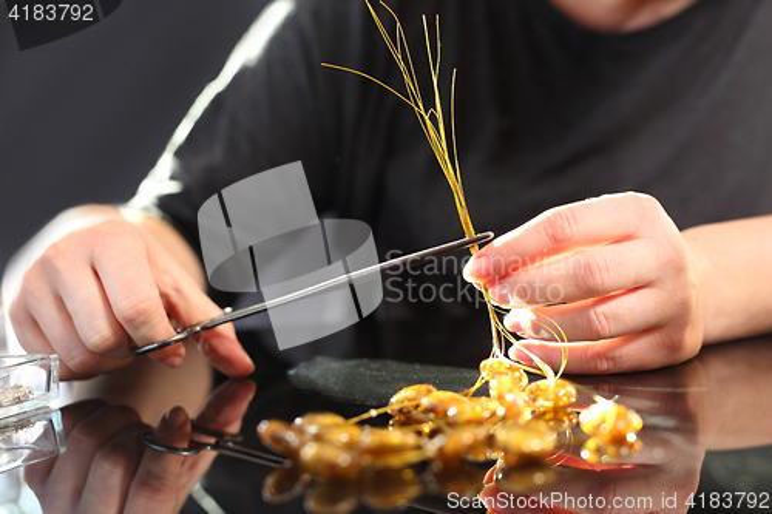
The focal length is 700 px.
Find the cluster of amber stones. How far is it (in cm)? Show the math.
Location: (443, 442)
Opposite edges: (267, 479), (635, 414)
Apparent size = √((635 - 267)² + (479 - 414)²) = 374 px
Actual size ≈ 14.0 cm
Distance = focal length × actual size / apparent size = 700 × 14.0 / 374 = 26.2 cm
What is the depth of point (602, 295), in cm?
36.4
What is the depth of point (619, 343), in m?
0.378
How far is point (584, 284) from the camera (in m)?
0.353
